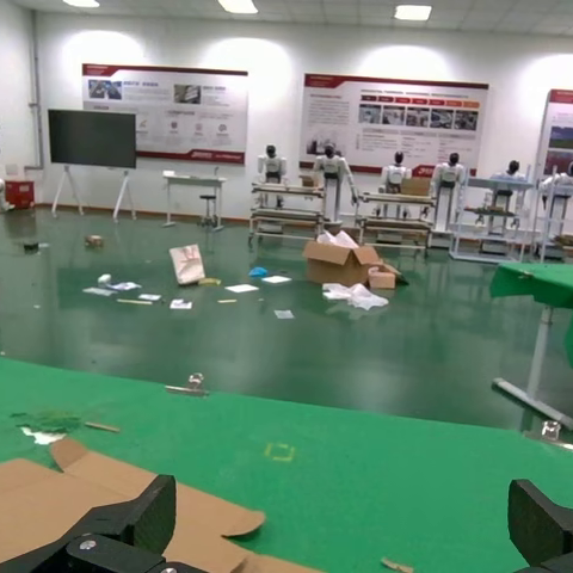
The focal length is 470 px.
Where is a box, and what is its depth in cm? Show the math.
Position in the image: (331, 263)
Edge pixels: (307, 261), (369, 267)
Size in pixels = √((369 − 307)² + (267 − 261)²) = 62 px
Actual size ≈ 60.6 cm
Distance from the camera = focal length × actual size / size in pixels = 470 × 60.6 / 62 = 459.4 cm
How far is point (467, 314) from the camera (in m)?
3.931
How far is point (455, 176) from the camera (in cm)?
623.0
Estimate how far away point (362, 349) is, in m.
3.157
